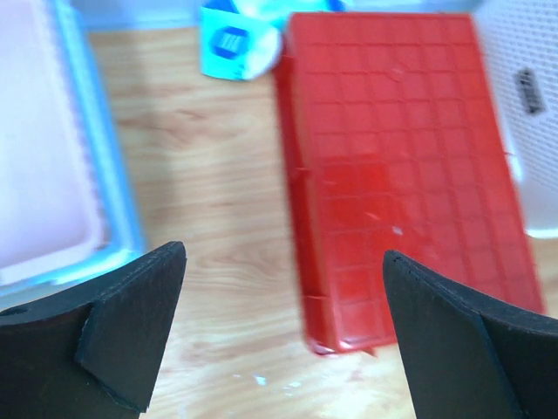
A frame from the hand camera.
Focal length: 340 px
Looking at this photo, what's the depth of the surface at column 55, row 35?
~25.7 centimeters
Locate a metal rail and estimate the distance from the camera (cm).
Not in this picture
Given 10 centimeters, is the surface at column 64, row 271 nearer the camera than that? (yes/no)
No
